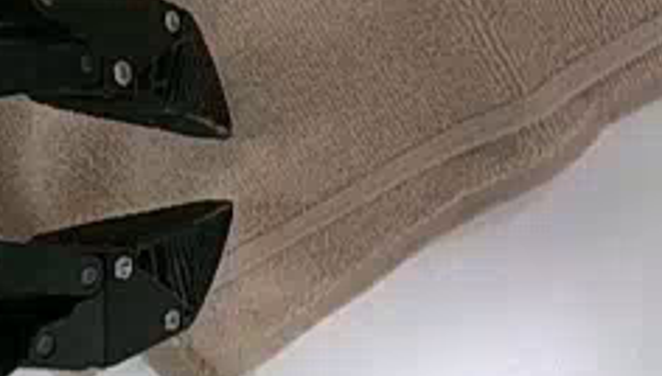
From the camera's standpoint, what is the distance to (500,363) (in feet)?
0.799

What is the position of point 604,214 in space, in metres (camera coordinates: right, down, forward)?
(0.105, 0.011, 0.221)

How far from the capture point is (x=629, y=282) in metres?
0.226

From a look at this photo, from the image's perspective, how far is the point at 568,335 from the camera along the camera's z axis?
236 mm

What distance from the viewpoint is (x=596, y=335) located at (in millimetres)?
234

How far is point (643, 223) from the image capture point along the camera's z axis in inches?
8.63

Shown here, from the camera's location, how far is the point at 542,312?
0.770ft

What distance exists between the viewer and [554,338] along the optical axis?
237 millimetres

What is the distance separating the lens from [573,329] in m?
0.235

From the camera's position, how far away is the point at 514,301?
0.773ft
